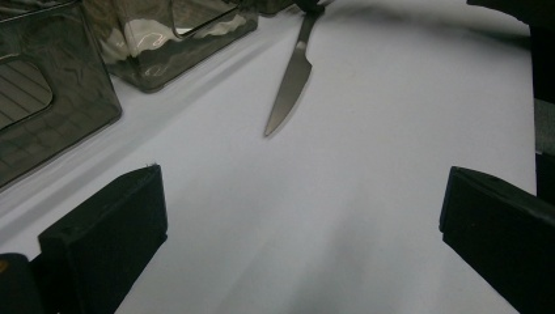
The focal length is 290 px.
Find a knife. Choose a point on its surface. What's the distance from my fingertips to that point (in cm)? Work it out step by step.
Where the fingertips would meet: pixel (301, 175), depth ≈ 11.4 cm
Knife: pixel (299, 67), depth ≈ 25.6 cm
Forward = object depth - fingertip depth = 25.6 - 11.4 = 14.2 cm
Right of the fingertips ≈ 1.0 cm
Down from the fingertips ≈ -8.8 cm
Straight-line distance = √(forward² + right² + down²) = √(14.2² + 1.0² + (-8.8)²) = 16.7 cm
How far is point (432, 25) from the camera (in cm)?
34.8
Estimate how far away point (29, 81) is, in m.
0.154
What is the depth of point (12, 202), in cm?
15.3
